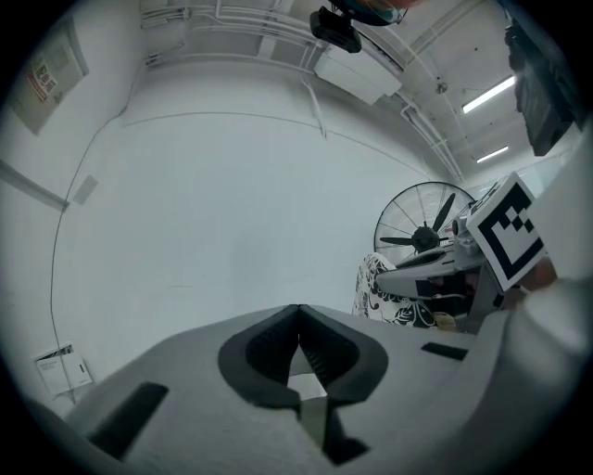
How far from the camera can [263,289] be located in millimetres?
670

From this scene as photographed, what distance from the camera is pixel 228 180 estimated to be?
27.61 inches

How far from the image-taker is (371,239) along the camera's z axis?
3.353 feet

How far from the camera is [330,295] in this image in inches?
31.53

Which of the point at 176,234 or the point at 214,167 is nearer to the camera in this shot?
the point at 176,234

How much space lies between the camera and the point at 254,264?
2.226ft

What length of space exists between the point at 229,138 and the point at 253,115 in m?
0.328

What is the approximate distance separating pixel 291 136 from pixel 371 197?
2.726 feet

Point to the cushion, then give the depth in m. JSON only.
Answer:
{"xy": [380, 294], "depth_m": 0.173}

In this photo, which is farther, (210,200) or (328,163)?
(328,163)

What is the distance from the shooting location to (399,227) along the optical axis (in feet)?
2.846

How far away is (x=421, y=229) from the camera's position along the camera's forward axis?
23.63 inches

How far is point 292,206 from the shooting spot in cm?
81.8

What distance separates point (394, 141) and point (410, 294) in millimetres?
2694

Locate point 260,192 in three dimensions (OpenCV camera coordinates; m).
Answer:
(-0.204, -0.256, 0.760)

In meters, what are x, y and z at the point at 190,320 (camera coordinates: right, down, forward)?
(-0.501, 0.392, 0.507)

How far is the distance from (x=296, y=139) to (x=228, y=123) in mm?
513
